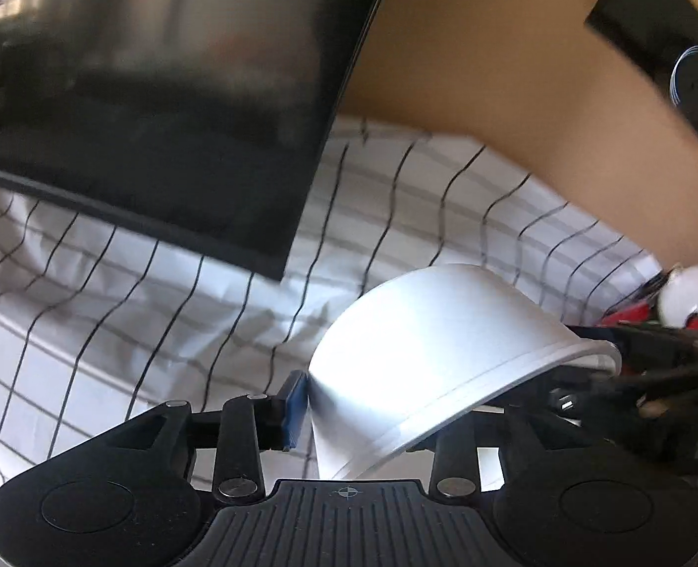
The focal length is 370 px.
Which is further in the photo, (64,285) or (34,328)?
(64,285)

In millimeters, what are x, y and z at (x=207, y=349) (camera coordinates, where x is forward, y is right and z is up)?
(257, -104, -49)

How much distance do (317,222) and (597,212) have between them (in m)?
0.272

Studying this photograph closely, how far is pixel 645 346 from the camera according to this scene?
13.8 cm

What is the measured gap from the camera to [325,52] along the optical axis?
13.3 cm

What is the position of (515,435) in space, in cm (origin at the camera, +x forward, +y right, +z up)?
(7.4, 3.9, -3.5)

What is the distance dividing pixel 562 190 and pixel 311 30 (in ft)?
0.882

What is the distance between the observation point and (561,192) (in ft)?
0.962

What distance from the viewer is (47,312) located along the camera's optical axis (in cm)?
20.9

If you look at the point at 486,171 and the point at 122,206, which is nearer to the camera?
the point at 122,206

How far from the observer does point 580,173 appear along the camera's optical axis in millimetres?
274

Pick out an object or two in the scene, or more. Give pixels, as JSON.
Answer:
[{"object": "white paper bowl", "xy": [444, 350]}]

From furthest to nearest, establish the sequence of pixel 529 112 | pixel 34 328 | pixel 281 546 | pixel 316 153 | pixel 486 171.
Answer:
1. pixel 486 171
2. pixel 529 112
3. pixel 34 328
4. pixel 316 153
5. pixel 281 546

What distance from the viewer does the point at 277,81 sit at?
14.5 cm

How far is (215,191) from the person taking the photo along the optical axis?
0.194 m

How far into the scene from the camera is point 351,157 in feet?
0.943

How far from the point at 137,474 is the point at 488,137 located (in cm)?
30.5

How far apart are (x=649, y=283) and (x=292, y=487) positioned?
39.1cm
